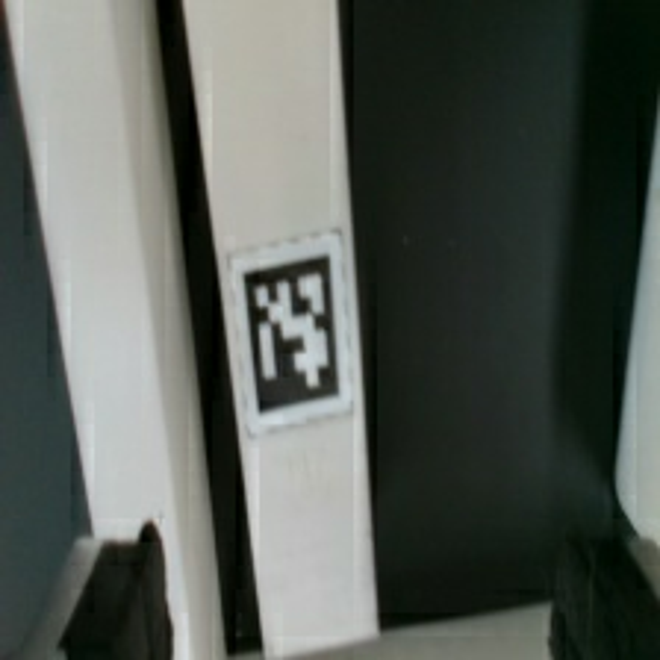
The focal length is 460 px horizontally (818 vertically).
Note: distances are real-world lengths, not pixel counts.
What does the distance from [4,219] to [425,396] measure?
124 mm

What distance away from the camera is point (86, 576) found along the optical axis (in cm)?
7.3

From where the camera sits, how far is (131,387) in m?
0.108

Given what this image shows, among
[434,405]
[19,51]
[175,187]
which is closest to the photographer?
[19,51]

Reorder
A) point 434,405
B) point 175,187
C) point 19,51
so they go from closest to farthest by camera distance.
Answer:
1. point 19,51
2. point 175,187
3. point 434,405

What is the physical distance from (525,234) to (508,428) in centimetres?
3.6

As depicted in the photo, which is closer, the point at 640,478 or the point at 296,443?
the point at 296,443

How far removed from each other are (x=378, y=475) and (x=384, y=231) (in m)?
0.045

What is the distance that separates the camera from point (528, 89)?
13.0 cm

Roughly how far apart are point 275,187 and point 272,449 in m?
0.035

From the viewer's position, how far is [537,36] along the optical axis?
0.127 metres

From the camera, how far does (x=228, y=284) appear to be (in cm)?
10.3

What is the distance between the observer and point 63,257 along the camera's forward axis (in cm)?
10.1

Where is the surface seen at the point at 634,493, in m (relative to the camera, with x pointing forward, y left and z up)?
(0.148, -0.095, -0.030)

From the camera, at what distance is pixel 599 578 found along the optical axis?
2.90 inches

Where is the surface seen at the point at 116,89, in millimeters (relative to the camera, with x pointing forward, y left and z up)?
(96, 45, 27)

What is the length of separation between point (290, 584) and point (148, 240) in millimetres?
58

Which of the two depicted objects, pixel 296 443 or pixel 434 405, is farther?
pixel 434 405

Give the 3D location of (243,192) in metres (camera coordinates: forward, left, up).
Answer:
(0.100, 0.020, 0.016)

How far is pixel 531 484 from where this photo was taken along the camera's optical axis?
15.3 cm

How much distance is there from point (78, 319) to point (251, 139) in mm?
45

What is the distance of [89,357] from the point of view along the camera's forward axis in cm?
10.6

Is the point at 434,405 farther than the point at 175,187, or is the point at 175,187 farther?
the point at 434,405
